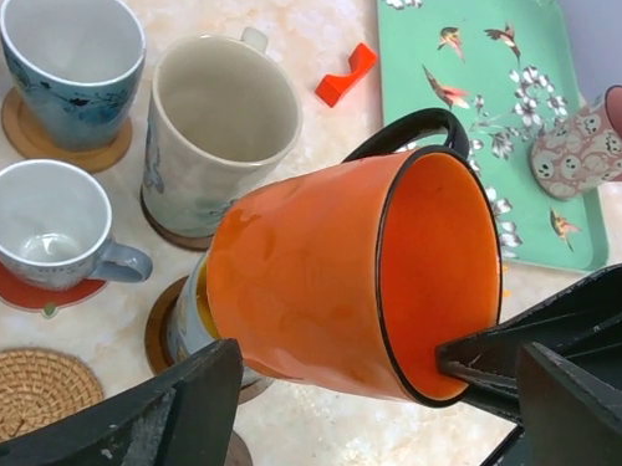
### In the camera view, which way is the orange mug from the bare woven coaster @ <23, 387>: left or right?
1) left
2) right
2

### To place the bare woven coaster @ <23, 387> at the orange mug, would a person move it down or up in the picture?
1) down
2) up
2

